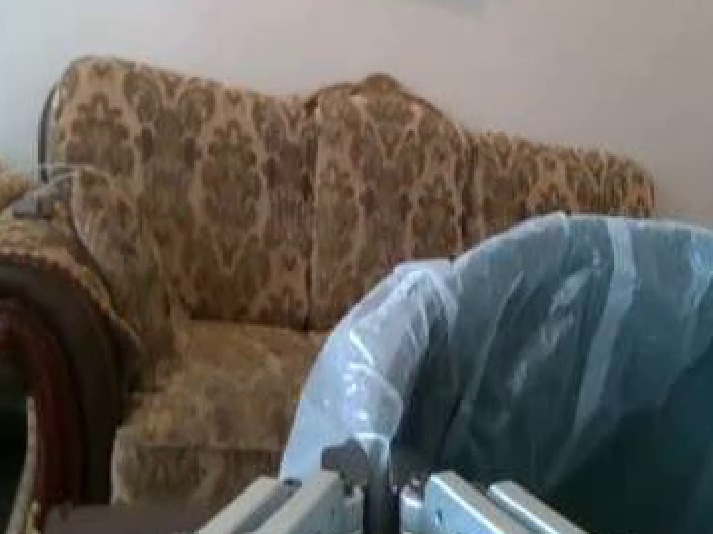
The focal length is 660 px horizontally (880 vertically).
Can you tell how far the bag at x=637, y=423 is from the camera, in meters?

approx. 0.28 meters

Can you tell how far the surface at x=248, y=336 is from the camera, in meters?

approx. 1.72 meters

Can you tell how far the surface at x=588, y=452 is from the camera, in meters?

approx. 0.27 meters

